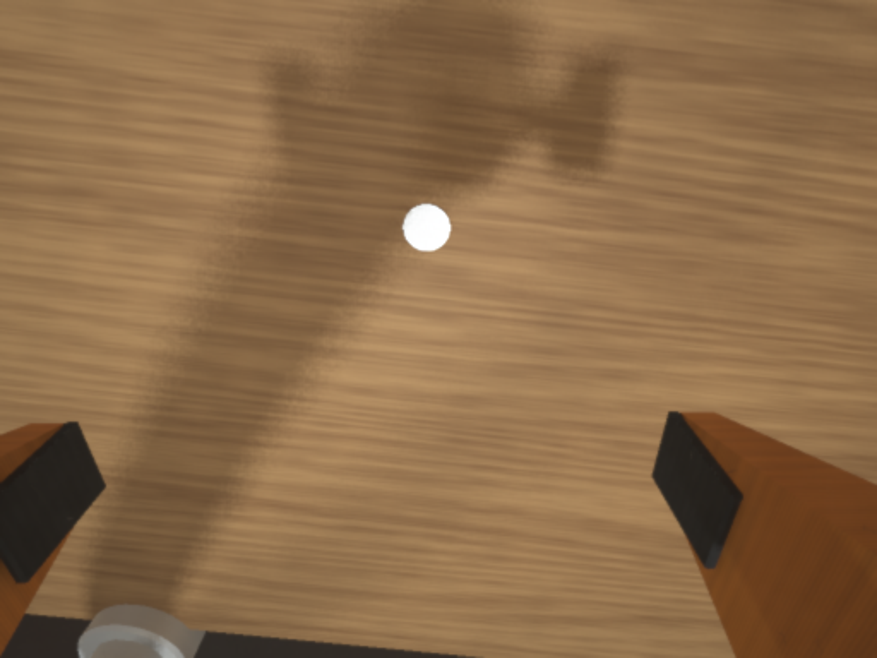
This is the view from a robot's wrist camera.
left or right of the jaws: point column 365, row 533
Tell me briefly.
Left, that's it.
Give me the fingertip distance to point column 48, row 268. Report lengths in m. Tell me briefly.
0.280 m.
Which way is the coin from the fingertips, left or right, and how far, in m? Tell me briefly.
Probably 0.008 m to the right.
To aim at point column 823, row 131, where should the TCP go, across and up or down, in m? Answer in a sentence.
Shift it 0.196 m to the right and 0.041 m up.
distance from camera to the coin, in m? Tell me briefly.
Approximately 0.244 m.
